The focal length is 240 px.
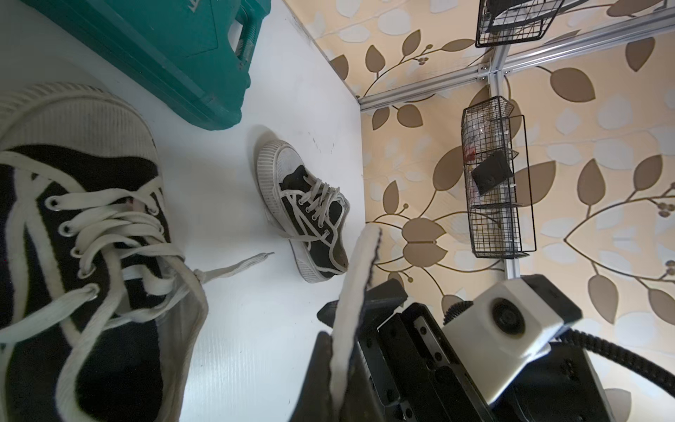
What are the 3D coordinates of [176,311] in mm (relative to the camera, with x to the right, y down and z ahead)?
(-120, 71, 177)

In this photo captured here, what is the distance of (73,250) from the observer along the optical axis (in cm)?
13.4

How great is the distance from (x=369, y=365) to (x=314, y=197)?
22.4 cm

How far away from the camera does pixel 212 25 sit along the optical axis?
0.23m

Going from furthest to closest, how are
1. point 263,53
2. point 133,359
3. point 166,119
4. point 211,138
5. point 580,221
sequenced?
1. point 580,221
2. point 263,53
3. point 211,138
4. point 166,119
5. point 133,359

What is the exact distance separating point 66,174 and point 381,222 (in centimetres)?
76.5

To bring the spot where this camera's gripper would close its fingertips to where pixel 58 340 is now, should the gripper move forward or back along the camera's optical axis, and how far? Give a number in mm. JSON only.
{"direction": "forward", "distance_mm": 21}

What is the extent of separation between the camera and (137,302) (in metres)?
0.15

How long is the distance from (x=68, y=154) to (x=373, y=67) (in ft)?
2.25

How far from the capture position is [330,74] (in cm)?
60.4

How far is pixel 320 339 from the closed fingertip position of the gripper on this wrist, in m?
0.01

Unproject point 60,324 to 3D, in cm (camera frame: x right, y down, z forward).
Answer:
(-13.8, 5.3, 11.7)

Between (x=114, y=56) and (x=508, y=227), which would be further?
(x=508, y=227)

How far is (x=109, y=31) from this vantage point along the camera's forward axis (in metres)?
0.16

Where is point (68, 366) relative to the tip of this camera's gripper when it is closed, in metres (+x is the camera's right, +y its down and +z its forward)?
(-0.131, 0.021, 0.019)

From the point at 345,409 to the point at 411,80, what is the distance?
2.739 feet

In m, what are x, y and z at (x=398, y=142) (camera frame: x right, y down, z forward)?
(0.216, -0.222, 0.817)

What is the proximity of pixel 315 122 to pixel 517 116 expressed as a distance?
567 mm

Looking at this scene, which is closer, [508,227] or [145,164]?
[145,164]

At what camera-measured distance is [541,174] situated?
635mm

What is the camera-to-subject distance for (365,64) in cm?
65.7

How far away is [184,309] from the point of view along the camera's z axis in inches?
6.86

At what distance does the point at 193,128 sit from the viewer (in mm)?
258

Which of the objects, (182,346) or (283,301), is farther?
(283,301)

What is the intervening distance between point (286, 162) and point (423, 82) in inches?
24.24

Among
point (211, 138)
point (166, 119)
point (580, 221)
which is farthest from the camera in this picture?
point (580, 221)

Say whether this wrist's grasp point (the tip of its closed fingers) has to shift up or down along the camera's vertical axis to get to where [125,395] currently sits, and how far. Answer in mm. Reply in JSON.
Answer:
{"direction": "down", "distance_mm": 65}
